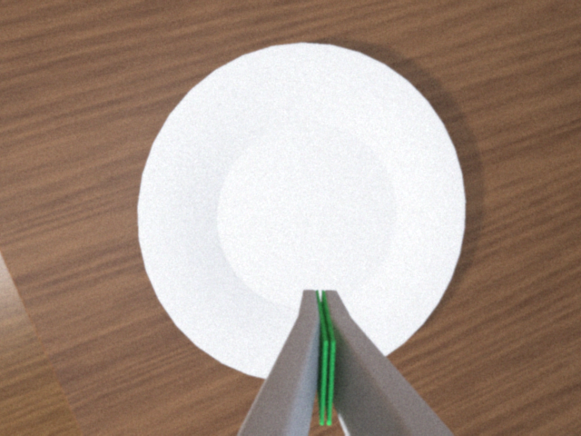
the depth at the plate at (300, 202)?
0.305 metres

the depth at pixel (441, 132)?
0.312 metres

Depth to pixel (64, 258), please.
0.276 metres

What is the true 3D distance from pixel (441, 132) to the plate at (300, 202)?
0.119 metres

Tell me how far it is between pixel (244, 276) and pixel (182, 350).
0.068 metres

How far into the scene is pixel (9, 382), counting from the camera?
0.955 metres

